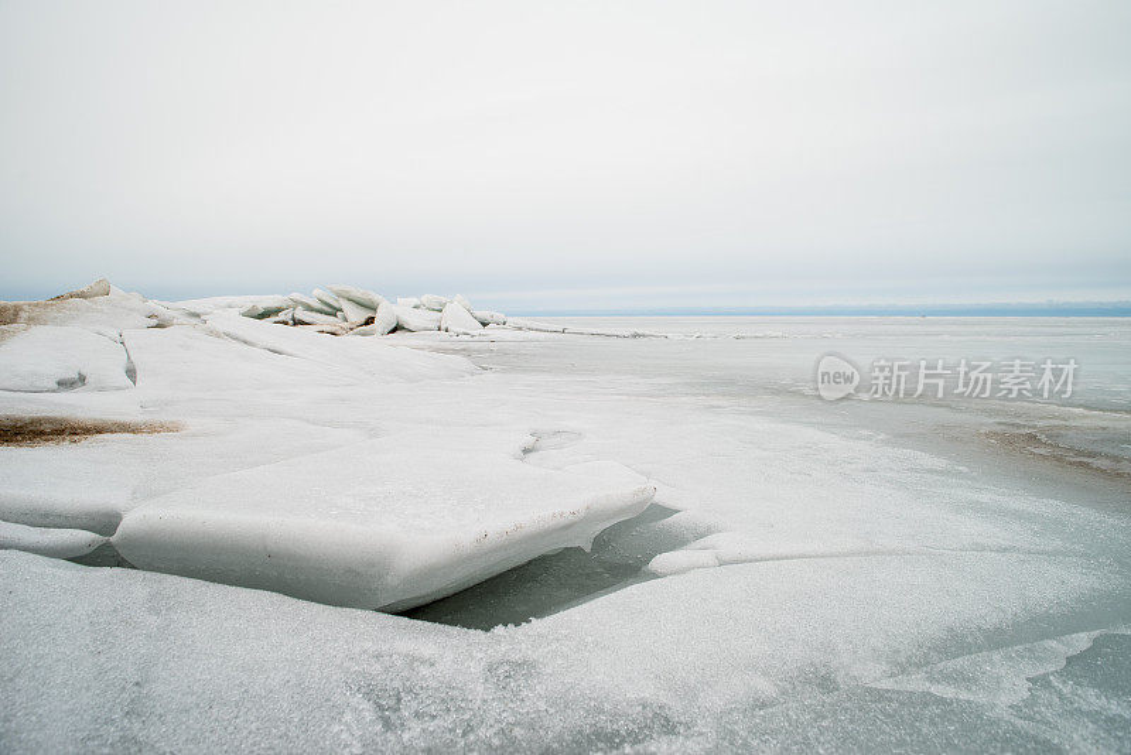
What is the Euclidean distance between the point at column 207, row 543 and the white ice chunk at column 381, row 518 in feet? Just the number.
1.8
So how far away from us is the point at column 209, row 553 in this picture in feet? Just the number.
6.8
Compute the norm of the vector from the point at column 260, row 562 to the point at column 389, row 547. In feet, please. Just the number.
1.4
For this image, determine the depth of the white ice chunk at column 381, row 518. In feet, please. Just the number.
7.0
